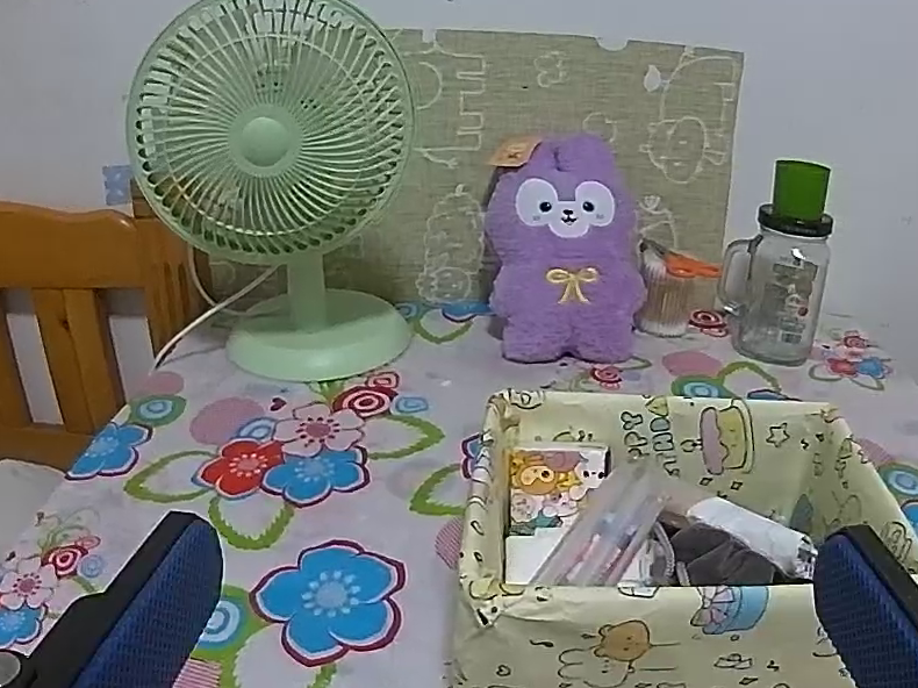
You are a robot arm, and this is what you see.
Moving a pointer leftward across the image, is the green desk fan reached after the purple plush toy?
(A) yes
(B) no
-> (A)
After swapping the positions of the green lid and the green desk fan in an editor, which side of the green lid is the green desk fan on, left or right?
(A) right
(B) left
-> (A)
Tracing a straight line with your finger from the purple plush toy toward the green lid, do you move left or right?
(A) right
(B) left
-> (A)
